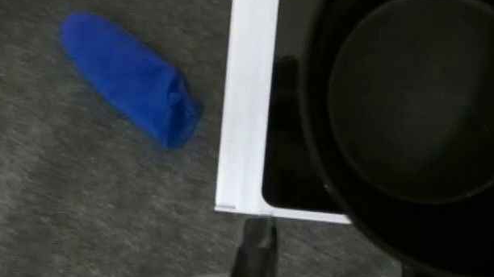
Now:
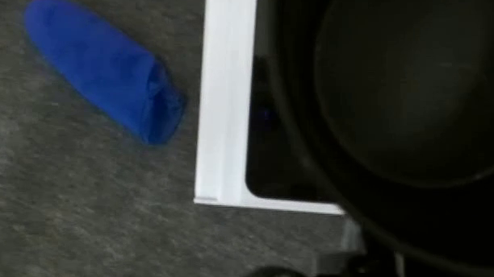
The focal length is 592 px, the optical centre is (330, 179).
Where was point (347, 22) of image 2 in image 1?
[350, 48]
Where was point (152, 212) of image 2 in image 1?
[167, 209]
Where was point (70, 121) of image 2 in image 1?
[96, 125]
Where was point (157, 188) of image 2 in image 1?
[173, 188]
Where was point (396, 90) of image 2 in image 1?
[391, 108]
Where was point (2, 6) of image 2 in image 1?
[38, 20]
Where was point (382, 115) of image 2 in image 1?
[378, 129]
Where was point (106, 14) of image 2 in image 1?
[132, 29]
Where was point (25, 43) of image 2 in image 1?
[58, 53]
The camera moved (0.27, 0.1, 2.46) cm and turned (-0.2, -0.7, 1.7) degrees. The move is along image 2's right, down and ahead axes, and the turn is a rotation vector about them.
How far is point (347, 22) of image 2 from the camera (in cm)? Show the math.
Same point in image 1: (350, 48)
Lens distortion: small
Without the rotation = (350, 48) rotated by (0.2, 0.7, -1.7) degrees = (353, 45)
Shift in y = 45 - 22 = 23 px
Pixels from centre = 45 - 179 = -134 px
Depth = (focal length · move down - pixels from centre · move ahead) / shift = (592 · 0.1 - (-134) · 2.46) / 23 = (59.2 - (-329.64)) / 23 = 388.84 / 23 = 16.9 cm
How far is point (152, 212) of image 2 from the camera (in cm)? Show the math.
Same point in image 1: (167, 209)
Lens distortion: small
Without the rotation = (167, 209) rotated by (0.2, 0.7, -1.7) degrees = (176, 212)
Shift in x = 176 - 152 = 24 px
Pixels from centre = 176 - 330 = -154 px
Depth = (focal length · move right - pixels from centre · move ahead) / shift = (592 · 0.27 - (-154) · 2.46) / 24 = (159.84 - (-378.84)) / 24 = 538.68 / 24 = 22.4 cm
